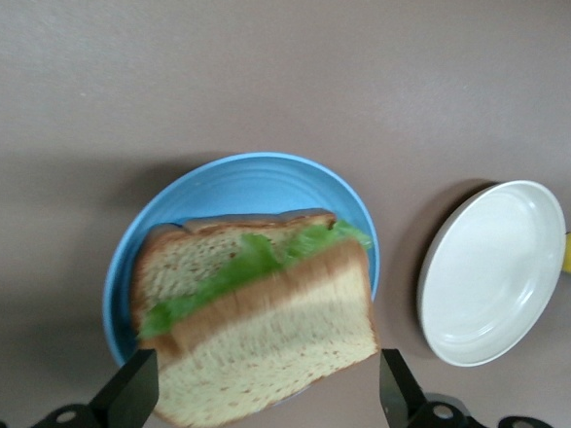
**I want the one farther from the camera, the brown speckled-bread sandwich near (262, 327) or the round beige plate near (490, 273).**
The round beige plate, I'd say.

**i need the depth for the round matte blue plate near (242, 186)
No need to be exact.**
Its depth is about 26 centimetres.

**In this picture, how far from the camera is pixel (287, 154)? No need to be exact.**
25 centimetres, roughly.

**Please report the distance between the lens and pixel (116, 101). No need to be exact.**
It's 22 centimetres away.

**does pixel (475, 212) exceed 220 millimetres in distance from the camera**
Yes

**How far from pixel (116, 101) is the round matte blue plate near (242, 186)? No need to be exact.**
~9 centimetres

